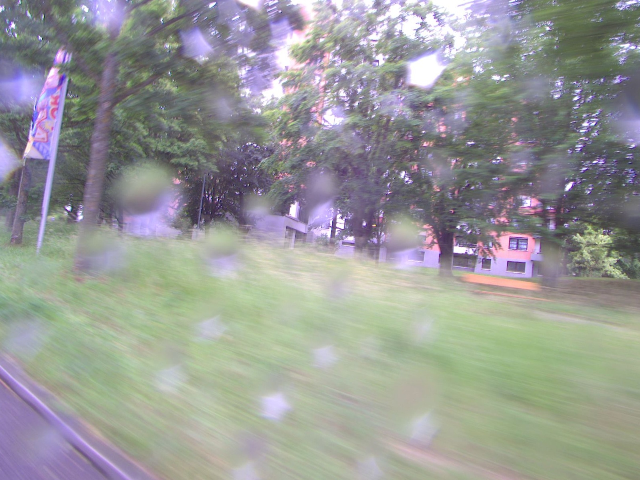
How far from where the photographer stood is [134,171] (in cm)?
2045

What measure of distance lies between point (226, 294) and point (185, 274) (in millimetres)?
1266

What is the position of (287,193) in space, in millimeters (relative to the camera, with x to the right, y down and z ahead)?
(-1919, -2672, 24160)

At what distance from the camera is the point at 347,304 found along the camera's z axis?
5.84 metres

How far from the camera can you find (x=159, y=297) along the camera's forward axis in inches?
281

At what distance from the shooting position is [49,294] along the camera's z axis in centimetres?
670

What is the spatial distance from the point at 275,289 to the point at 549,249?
48.1ft

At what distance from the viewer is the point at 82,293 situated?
21.8 ft

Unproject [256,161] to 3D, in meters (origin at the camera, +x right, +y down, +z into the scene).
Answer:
(-4.33, -5.20, 27.57)

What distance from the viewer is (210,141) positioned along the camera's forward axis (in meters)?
8.71

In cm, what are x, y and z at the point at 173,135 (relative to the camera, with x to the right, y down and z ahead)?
(-879, -602, 2451)

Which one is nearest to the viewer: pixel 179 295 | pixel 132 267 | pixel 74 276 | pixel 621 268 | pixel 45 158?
pixel 179 295

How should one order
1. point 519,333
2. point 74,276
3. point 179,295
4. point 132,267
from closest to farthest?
point 519,333 → point 179,295 → point 74,276 → point 132,267

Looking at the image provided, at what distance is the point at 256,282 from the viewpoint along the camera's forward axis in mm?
7049

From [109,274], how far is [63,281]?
86 centimetres

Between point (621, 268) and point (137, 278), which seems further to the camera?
point (621, 268)

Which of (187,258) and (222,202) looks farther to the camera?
(222,202)

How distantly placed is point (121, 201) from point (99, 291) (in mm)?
24322

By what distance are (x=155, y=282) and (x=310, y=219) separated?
39.4 meters

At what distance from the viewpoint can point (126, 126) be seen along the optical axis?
18.8 meters

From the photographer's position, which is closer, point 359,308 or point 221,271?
point 359,308

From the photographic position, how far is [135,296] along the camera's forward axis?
280 inches

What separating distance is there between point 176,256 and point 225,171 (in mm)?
19681
